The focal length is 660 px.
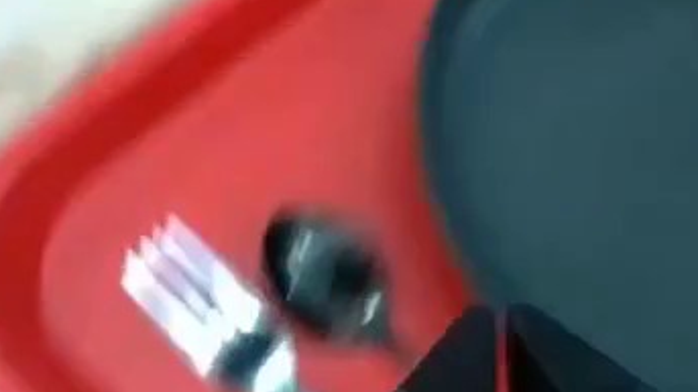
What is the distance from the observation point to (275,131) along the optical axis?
0.252 m

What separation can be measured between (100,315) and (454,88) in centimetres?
14.5

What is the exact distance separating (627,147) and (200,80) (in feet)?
0.545

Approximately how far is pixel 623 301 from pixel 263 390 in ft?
0.435

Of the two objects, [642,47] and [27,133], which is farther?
[642,47]

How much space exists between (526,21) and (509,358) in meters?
0.201

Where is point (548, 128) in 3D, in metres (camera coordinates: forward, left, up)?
(0.252, -0.078, 0.026)

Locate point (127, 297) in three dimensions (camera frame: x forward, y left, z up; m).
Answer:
(0.230, 0.073, -0.034)

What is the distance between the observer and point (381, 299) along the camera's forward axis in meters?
0.223

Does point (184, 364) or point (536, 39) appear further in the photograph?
point (536, 39)

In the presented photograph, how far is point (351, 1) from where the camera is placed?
272 mm

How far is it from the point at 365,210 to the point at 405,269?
26 millimetres

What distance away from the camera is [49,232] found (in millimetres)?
231

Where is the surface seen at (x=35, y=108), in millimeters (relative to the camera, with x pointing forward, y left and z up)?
(252, 110, 31)

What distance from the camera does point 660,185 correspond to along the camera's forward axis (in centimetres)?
24.8

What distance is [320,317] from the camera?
0.740 feet

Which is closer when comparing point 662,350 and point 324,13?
point 662,350

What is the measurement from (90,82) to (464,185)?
0.131m

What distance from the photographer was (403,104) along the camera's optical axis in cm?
25.9

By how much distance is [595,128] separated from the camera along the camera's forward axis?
0.833ft

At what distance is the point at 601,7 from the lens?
0.268m
